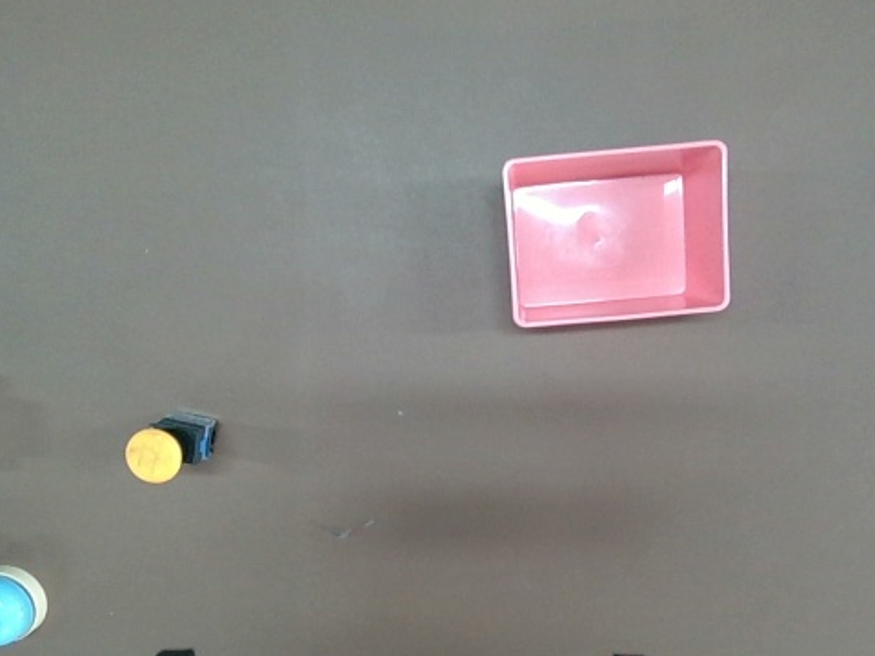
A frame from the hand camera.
Measure how far the pink box at column 617, row 231 and the yellow button at column 151, row 451 are from each other.
[A] 37 centimetres [B] 5 centimetres [C] 19 centimetres [D] 10 centimetres
A
To grasp the yellow button, what opening width is needed?
[A] 4 centimetres [B] 1 centimetre [C] 7 centimetres [D] 2 centimetres
A
